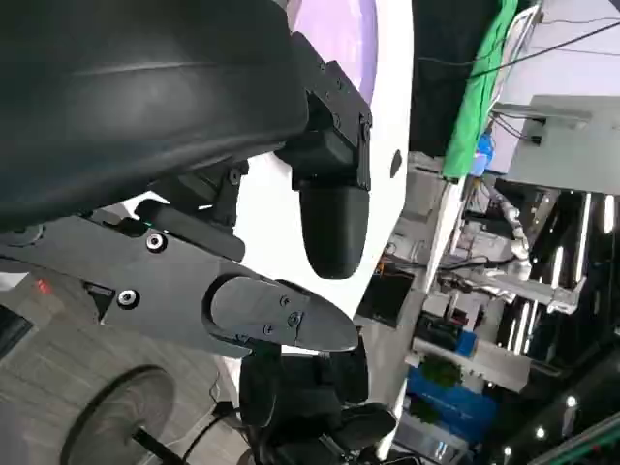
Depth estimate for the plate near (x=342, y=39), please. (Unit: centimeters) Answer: 37.7 centimetres.
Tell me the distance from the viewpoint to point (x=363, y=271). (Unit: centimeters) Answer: 74.6 centimetres.
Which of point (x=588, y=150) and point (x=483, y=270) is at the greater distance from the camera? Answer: Point (x=483, y=270).
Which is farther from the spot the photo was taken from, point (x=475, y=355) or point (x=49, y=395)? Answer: Point (x=475, y=355).
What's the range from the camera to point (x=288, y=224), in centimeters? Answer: 39.8 centimetres.
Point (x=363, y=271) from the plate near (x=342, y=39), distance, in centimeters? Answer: 46.1 centimetres.
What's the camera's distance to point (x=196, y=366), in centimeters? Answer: 139.1 centimetres.
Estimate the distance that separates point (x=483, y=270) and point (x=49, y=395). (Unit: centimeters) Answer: 230.0 centimetres.
